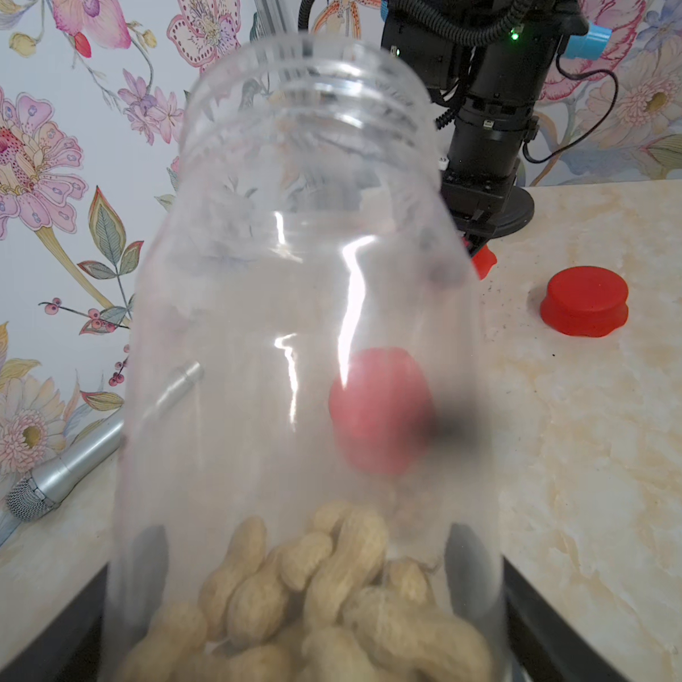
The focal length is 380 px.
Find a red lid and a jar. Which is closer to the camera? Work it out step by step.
Red lid: at (582, 308), depth ≈ 36.0 cm
Jar: at (310, 557), depth ≈ 4.6 cm
Depths: 4.6 < 36.0
Answer: jar
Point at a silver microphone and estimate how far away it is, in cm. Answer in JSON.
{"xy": [40, 491], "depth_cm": 40.6}
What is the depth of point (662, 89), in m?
0.492
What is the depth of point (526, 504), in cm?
28.9
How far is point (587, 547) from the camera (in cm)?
26.0
